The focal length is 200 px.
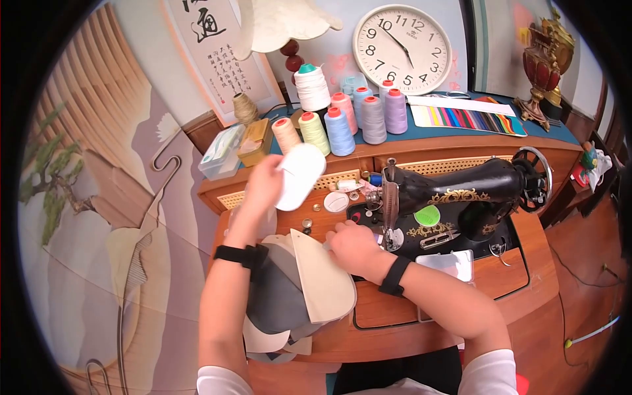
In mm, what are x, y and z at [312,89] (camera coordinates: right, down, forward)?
(-26, -247, 350)

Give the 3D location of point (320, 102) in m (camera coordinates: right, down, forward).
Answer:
(-0.011, -0.231, 0.379)

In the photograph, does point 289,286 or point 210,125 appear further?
point 210,125

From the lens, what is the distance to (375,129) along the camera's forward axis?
16.01 inches

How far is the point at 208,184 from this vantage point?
532 millimetres

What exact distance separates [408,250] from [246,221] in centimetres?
32.0

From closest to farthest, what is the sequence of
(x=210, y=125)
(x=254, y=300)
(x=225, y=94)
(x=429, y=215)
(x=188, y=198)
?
(x=254, y=300) < (x=429, y=215) < (x=225, y=94) < (x=210, y=125) < (x=188, y=198)

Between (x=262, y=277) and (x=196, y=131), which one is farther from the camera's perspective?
(x=196, y=131)

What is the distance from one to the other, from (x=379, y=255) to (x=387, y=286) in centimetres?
5.3

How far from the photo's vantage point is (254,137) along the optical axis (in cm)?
49.8

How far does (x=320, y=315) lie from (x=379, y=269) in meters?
0.126

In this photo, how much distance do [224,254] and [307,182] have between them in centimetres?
20.2

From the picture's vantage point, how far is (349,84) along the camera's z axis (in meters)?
0.500

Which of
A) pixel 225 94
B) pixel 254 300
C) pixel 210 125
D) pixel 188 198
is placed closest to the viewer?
pixel 254 300

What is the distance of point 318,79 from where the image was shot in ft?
1.114

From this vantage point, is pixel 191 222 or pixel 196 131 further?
pixel 191 222

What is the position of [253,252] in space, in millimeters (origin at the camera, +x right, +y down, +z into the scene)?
(-114, 63, 306)

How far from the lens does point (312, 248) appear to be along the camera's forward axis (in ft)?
1.388

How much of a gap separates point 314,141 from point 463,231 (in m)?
0.380

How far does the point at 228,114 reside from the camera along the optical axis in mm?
681

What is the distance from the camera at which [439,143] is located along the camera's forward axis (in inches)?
15.61

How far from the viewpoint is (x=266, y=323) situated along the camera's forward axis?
312 millimetres

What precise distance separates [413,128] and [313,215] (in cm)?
33.4
